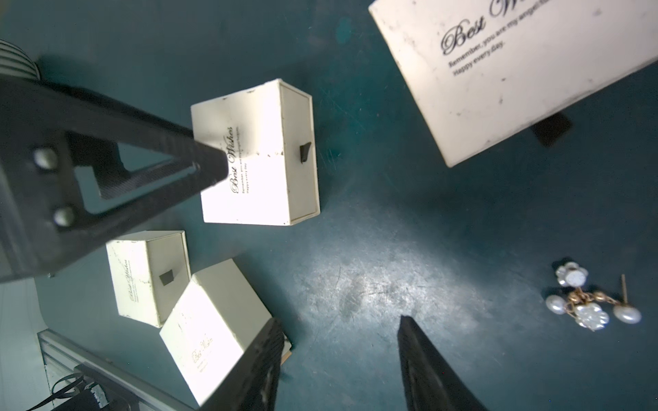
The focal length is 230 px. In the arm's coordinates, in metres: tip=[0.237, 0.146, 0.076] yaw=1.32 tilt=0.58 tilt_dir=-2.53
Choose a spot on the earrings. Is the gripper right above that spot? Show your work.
Earrings: pixel (591, 306)
Where the gripper would land: (376, 274)
Offset right in the image ≈ 0.104 m
Offset up in the image ≈ 0.005 m (measured parallel to the ground, though from here the point appears below the landing spot)
Image right, in the arm's axes = (cos(yaw), sin(yaw)) = (cos(1.32), sin(1.32)) = (0.248, 0.969)
Image up, in the arm's axes = (-sin(yaw), cos(yaw)) = (-0.969, 0.248)
Move = offset right × image right + offset up × image up = 0.104 × (0.248, 0.969) + 0.005 × (-0.969, 0.248) = (0.021, 0.102) m
Goal = tip + move = (0.237, 0.146) + (0.021, 0.102) = (0.258, 0.248) m
Length of the move = √(0.021² + 0.102²) = 0.104 m
Lined up (within 0.02 m)? 0.104 ≥ 0.02, so no
